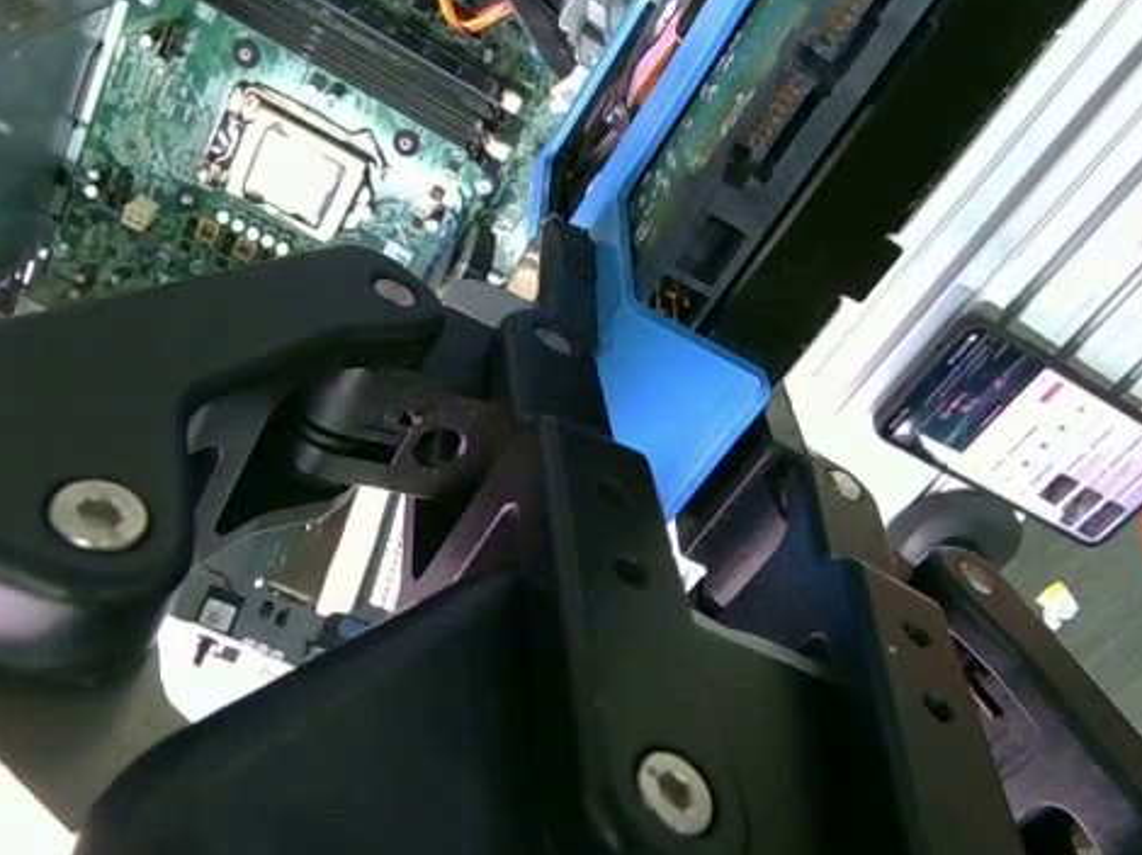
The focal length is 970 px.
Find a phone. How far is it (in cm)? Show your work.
Pixel: (1002, 418)
Edges: (1001, 496), (1070, 373)
Size in the image = √((1070 − 1001)² + (496 − 373)²) = 141 px
Real size ≈ 7.6 cm
Distance from the camera = focal length × real size / size in the image = 970 × 7.6 / 141 = 52.3 cm
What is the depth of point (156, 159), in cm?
42.7
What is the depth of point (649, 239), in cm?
14.1
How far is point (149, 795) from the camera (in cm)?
5.6
